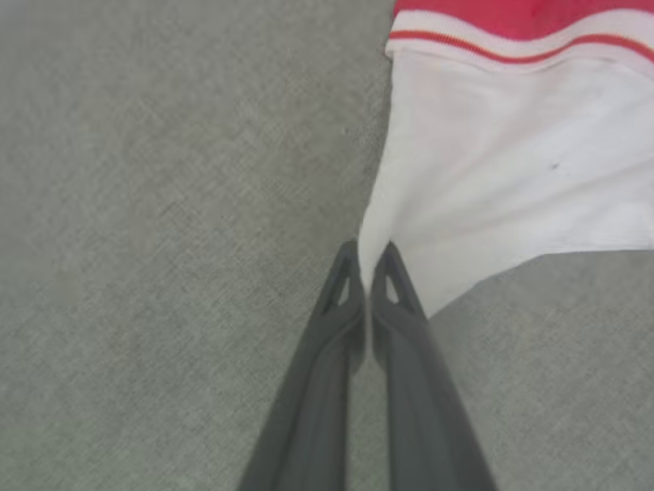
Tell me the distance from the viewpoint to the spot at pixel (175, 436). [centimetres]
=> 17.0
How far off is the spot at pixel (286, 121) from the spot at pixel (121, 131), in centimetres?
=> 7.3
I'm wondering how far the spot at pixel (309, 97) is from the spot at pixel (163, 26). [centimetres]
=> 7.7
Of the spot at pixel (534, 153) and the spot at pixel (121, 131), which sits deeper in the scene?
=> spot at pixel (121, 131)
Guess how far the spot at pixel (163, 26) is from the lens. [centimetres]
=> 18.2
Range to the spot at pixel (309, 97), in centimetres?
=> 16.6
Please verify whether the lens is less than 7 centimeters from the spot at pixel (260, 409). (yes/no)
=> No
